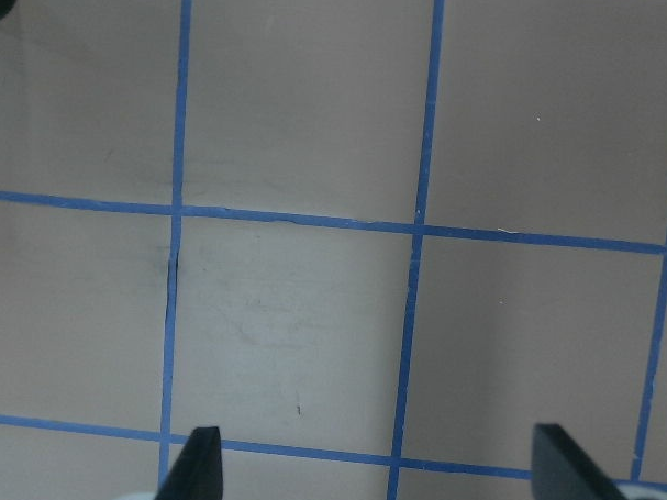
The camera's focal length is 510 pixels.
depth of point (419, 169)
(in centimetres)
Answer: 49.2 cm.
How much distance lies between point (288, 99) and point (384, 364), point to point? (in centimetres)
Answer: 27.8 cm.
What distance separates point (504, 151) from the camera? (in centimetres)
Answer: 48.6 cm.
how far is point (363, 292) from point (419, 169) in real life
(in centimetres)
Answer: 13.2 cm.
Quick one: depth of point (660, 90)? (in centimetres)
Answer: 47.3 cm.
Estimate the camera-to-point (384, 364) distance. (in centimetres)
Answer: 51.0 cm.
